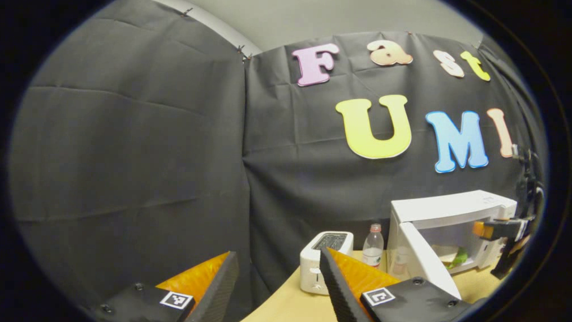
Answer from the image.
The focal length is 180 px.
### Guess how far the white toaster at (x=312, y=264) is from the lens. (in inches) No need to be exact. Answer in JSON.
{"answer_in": 16}

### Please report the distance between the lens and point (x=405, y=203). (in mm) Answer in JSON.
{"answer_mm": 539}

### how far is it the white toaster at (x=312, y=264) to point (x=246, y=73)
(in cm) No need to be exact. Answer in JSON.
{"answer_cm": 128}

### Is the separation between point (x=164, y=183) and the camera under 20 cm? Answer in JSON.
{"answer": false}

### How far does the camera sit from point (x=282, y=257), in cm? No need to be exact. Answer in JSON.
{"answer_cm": 82}

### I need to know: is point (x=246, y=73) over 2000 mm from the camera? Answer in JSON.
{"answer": false}

